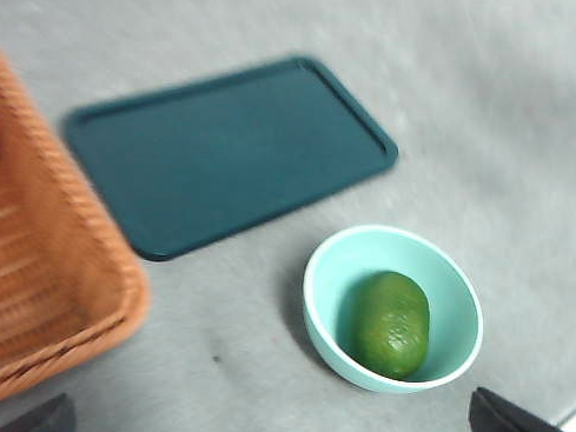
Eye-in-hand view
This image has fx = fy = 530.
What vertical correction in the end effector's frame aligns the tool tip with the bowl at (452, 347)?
For the arm to point straight at the bowl at (452, 347), its up/down shift in the gripper's frame is 9.7 cm down.

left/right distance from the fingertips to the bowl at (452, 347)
Seen from the wrist camera, the bowl at (452, 347) is offset from the fingertips by 11.7 cm to the right.

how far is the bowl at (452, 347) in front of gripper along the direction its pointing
The fingertips would draw level with the bowl at (452, 347) after a forward move of 21.2 cm.

